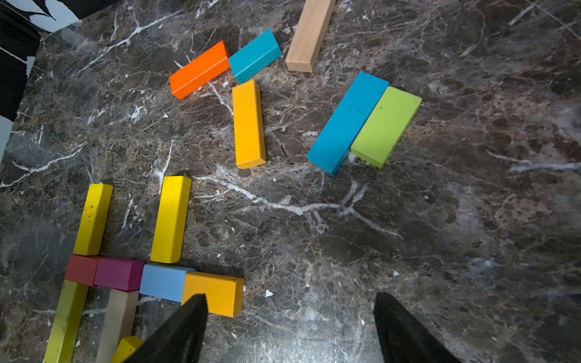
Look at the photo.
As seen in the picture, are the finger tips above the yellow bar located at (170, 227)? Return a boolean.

false

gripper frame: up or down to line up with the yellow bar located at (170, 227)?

down

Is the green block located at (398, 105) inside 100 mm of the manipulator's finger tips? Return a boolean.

false

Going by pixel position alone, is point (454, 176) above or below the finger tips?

above

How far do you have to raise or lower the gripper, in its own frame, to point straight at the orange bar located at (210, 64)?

up: 101 mm

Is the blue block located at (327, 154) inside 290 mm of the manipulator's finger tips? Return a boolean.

true

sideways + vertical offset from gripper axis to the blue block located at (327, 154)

right: 35 mm / up: 29 mm

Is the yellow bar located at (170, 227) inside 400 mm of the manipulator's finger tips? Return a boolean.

true

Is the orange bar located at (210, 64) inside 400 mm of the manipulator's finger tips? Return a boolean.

true

